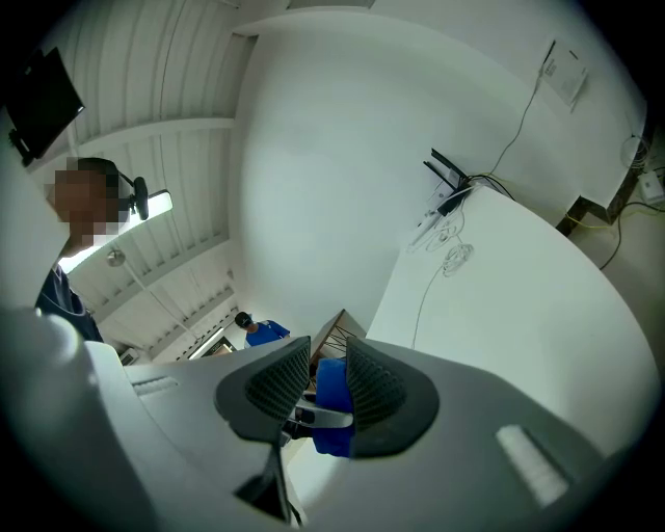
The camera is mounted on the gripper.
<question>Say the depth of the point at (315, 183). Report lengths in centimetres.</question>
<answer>Around 108.0 cm.</answer>
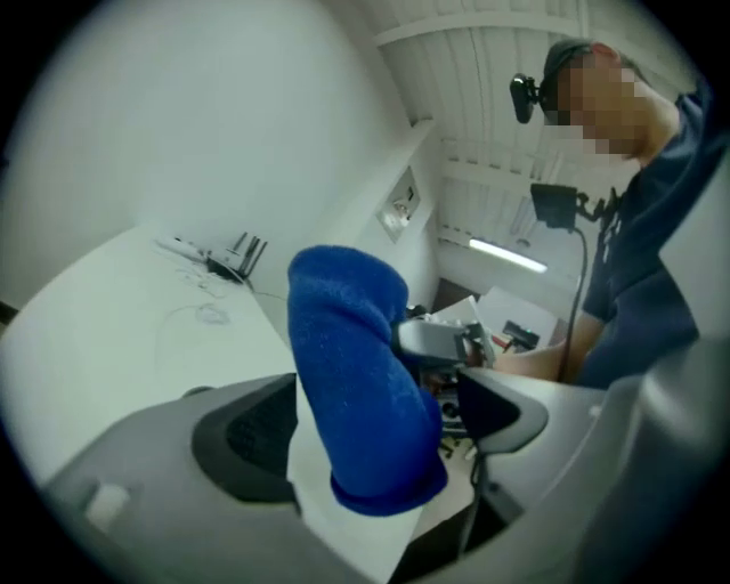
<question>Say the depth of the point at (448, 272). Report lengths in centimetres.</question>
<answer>Around 398.5 cm.</answer>
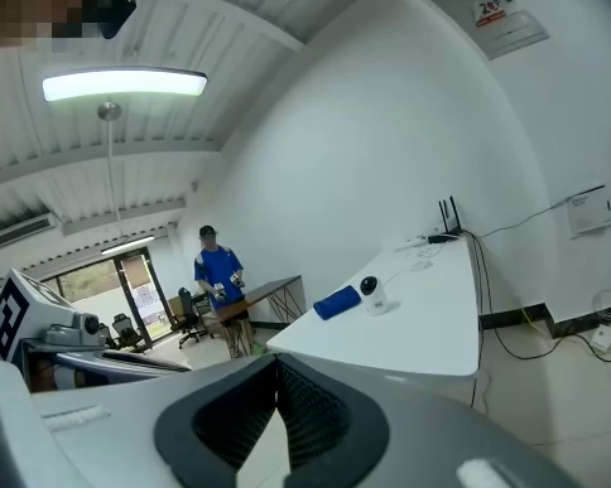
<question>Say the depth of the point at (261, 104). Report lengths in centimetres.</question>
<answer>Around 176.9 cm.</answer>
